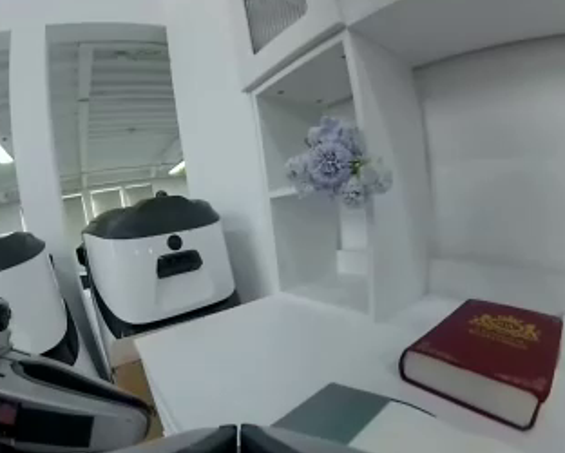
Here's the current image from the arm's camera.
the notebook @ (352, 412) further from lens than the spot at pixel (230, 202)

No.

